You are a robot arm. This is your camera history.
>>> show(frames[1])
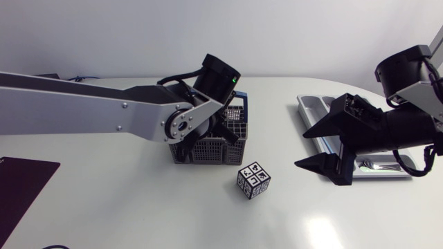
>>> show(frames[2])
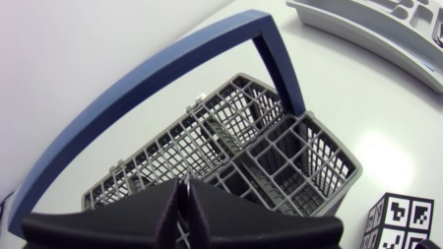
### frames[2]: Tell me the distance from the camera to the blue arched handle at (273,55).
12 centimeters

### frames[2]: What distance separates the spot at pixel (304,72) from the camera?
35 centimeters

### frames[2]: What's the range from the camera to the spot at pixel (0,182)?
46 centimeters

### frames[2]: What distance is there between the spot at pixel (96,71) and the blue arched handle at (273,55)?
54 centimeters

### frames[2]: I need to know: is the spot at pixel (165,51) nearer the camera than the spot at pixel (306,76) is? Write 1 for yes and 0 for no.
1

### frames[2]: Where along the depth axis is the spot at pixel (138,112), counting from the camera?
45 centimeters

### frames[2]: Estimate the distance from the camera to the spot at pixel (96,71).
52 centimeters

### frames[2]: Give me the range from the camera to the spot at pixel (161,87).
9 centimeters

